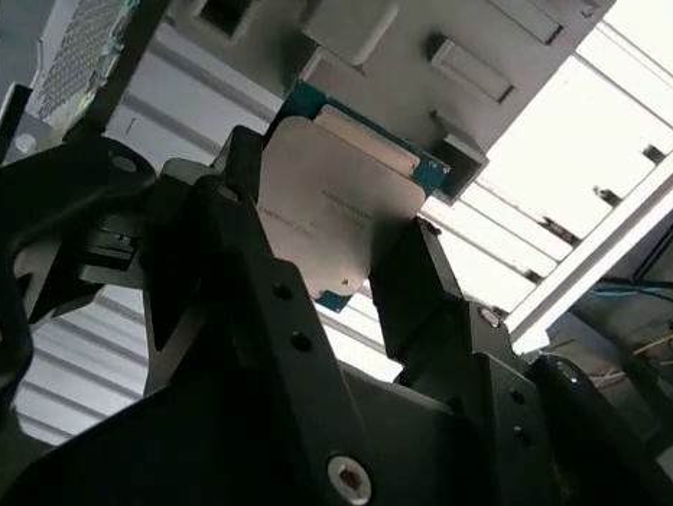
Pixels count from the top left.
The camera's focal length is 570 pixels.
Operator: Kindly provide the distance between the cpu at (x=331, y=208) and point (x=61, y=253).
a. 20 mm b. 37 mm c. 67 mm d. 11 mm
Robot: c
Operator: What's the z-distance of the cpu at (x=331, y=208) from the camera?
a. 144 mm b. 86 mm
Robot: a
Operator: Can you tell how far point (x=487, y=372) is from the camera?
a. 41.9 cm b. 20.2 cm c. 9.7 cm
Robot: c
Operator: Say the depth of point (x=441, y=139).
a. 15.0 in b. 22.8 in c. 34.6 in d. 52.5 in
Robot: a
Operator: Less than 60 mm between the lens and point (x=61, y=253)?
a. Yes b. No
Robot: b
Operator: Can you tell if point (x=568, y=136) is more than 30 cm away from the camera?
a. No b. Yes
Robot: b
